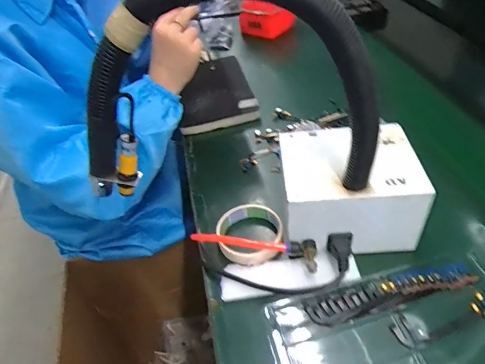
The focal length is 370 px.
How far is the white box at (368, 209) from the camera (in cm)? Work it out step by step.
Edges: (284, 188), (434, 188)
Real size ~ 19.1 cm
Apparent size = 434 - 284 = 150 px
Distance = focal length * real size / apparent size = 370 * 19.1 / 150 = 47.1 cm
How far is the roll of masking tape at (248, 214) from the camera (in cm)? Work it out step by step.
Edges: (215, 232), (282, 232)
Real size ~ 9.0 cm
Apparent size = 282 - 215 = 67 px
Distance = focal length * real size / apparent size = 370 * 9.0 / 67 = 49.7 cm
